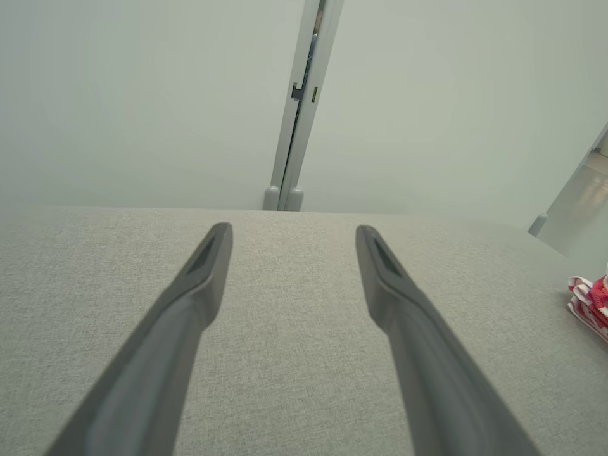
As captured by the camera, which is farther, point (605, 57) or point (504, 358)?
point (605, 57)

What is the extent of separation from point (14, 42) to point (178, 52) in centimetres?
28.4

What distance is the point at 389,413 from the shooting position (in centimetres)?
24.2

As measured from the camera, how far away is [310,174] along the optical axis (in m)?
0.834

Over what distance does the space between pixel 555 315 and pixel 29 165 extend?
0.961m

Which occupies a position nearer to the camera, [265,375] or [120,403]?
[120,403]

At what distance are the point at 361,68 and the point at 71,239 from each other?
670 millimetres

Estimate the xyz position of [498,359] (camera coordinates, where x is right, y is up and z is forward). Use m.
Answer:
(0.192, -0.130, 0.314)

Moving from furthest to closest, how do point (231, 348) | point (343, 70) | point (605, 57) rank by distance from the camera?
point (605, 57), point (343, 70), point (231, 348)

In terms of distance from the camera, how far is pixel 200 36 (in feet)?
1.872

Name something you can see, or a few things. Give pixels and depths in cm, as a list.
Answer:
- pale wall panels (71, 95): 55.7 cm

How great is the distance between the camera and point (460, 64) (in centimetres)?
77.2

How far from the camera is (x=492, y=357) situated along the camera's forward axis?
1.027 ft

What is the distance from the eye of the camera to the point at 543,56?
82.3cm

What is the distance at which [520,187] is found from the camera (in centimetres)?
110.3

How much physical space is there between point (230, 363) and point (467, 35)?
0.875 metres

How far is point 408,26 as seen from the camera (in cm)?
68.0

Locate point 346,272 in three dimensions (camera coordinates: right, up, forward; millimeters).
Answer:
(50, -51, 368)
